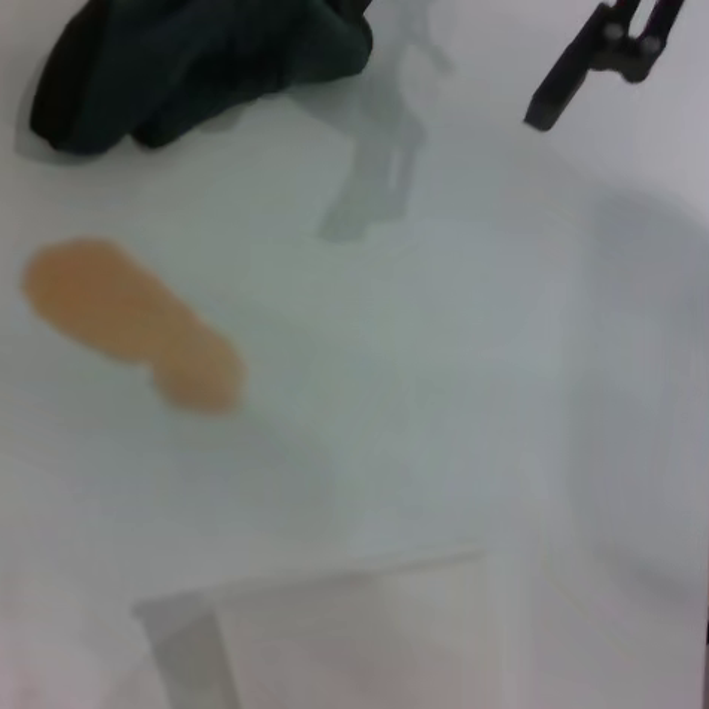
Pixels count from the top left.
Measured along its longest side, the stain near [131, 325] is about 7.7 centimeters.
